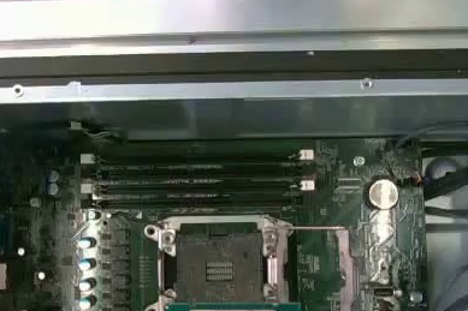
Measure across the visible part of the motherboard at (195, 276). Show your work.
Actual size ≈ 28.1 cm
Opposite edges: (7, 276), (425, 276)
Apparent size = 425 - 7 = 418 px
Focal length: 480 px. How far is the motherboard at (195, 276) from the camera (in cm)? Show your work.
Depth = focal length * actual size / apparent size = 480 * 28.1 / 418 = 32.3 cm
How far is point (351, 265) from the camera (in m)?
0.328
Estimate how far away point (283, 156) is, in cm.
33.2
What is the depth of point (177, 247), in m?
0.329
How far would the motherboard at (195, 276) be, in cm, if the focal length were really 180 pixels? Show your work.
Depth = focal length * actual size / apparent size = 180 * 28.1 / 418 = 12.1 cm
